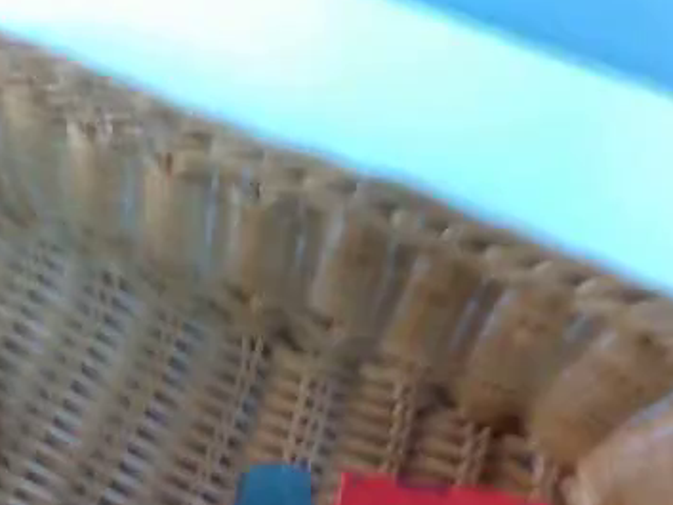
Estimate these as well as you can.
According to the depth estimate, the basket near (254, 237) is 31.8 cm from the camera.
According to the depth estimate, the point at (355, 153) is 37.6 cm from the camera.
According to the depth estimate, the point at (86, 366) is 33.8 cm from the camera.
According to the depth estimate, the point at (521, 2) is 42.2 cm from the camera.
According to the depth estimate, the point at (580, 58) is 43.8 cm from the camera.
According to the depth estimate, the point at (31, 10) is 38.9 cm from the camera.
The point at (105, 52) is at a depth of 38.4 cm.
